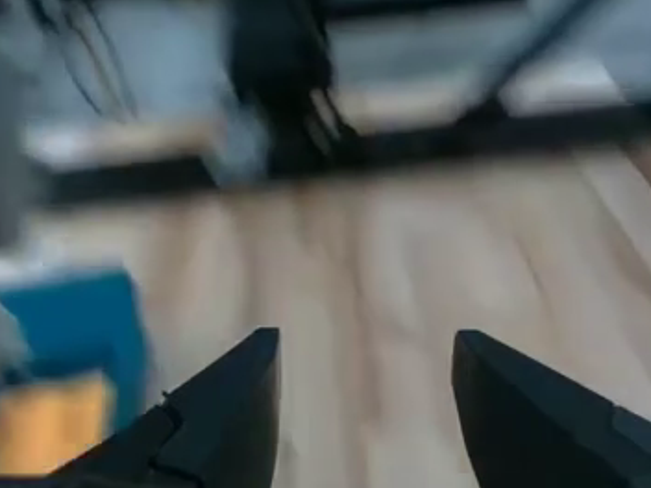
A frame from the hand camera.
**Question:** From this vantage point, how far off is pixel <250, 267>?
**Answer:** ~19.4 inches.

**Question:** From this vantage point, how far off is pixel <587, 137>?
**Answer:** ~22.8 inches.

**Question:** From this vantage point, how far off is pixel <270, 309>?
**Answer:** ~17.8 inches.

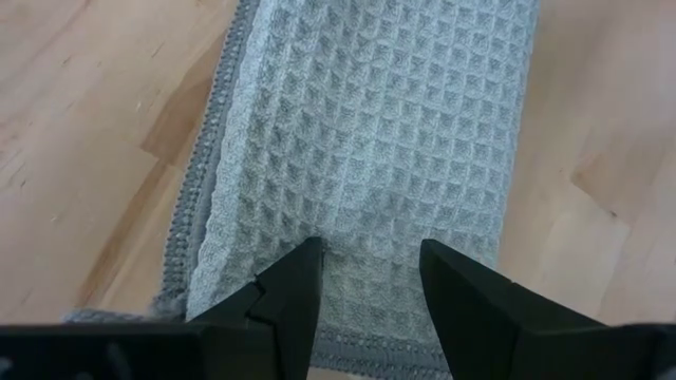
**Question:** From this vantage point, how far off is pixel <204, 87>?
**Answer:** ~4.4 inches.

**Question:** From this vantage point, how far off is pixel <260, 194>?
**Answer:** ~3.8 inches.

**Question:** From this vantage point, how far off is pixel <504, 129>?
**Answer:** ~4.8 inches.

